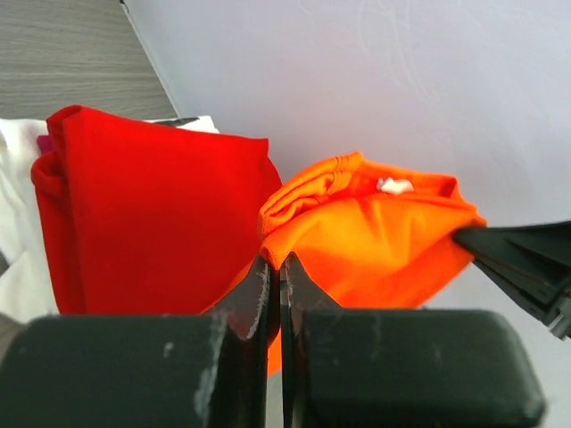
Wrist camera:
Operator: Please determine how far apart the spot at (368, 174) and the spot at (213, 176) are. Answer in mm. Reply in plain English.
Robot: distance from the spot at (368, 174) to the spot at (213, 176) is roughly 164 millimeters
Operator: Could you figure out which of the spot at (417, 294) and the spot at (368, 174) is farther away? Reply in plain English.
Robot: Between the spot at (417, 294) and the spot at (368, 174), the more distant from the lens is the spot at (417, 294).
Operator: What depth would a depth sensor at the camera report for the spot at (263, 318)? Answer in mm. Reply in plain English.
Robot: The estimated depth of the spot at (263, 318) from the camera is 82 millimeters.
Operator: Estimate the camera's range to the spot at (484, 32). Answer in mm. Reply in plain English.
Robot: The estimated depth of the spot at (484, 32) from the camera is 342 millimeters.
Operator: The spot at (213, 176) or the spot at (9, 296): which one is farther away from the camera? Reply in plain English.
Robot: Of the two, the spot at (213, 176) and the spot at (9, 296), the farther is the spot at (213, 176).
Operator: Give me the range from the camera to the spot at (108, 108). Answer in mm. Reply in plain English.
Robot: Along the camera's viewing axis, the spot at (108, 108) is 357 millimeters out.
Operator: Any idea how far the spot at (417, 294) is from the spot at (9, 296)? Answer in mm. Reply in plain English.
Robot: Straight-line distance, the spot at (417, 294) to the spot at (9, 296): 282 millimeters.
